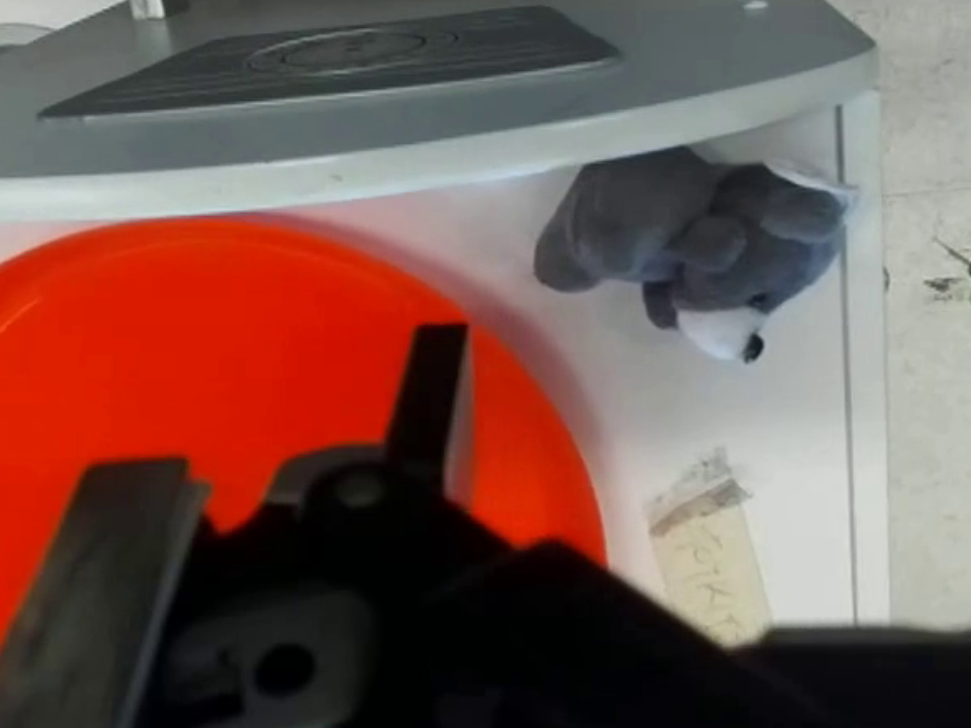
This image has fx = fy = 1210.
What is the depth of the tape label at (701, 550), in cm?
30.6
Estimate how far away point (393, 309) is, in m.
0.282
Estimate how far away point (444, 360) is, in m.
0.142
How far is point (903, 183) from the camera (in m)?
1.123
